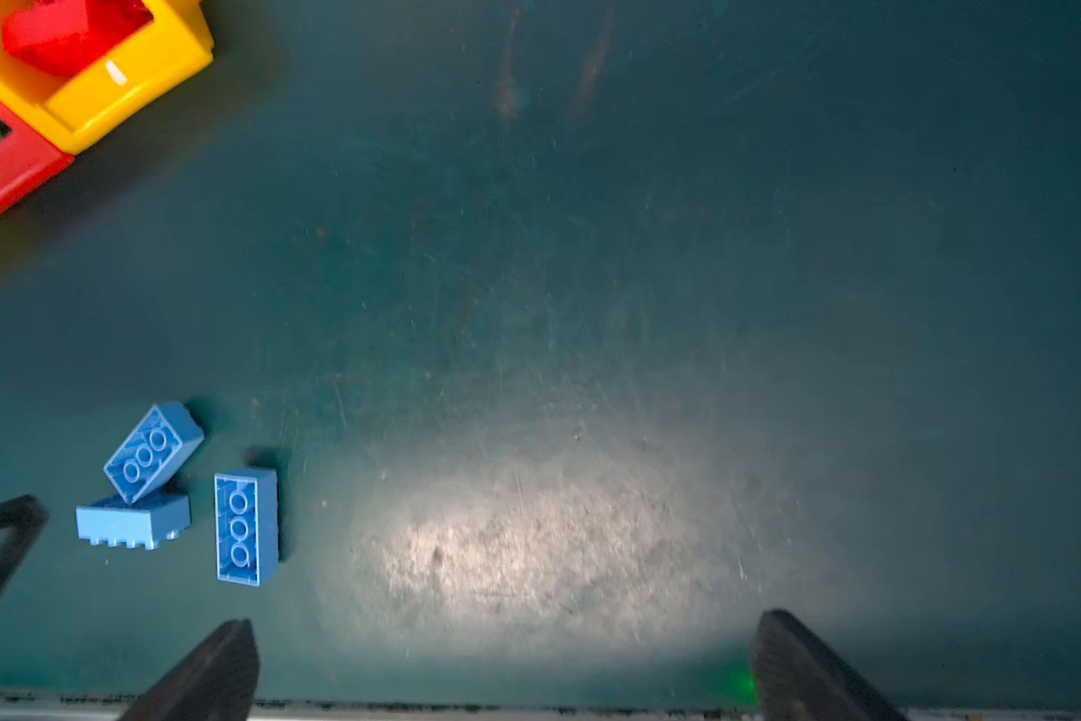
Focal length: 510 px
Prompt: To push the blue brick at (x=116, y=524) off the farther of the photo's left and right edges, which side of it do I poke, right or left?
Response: left

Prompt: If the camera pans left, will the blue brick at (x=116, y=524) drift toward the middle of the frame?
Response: yes

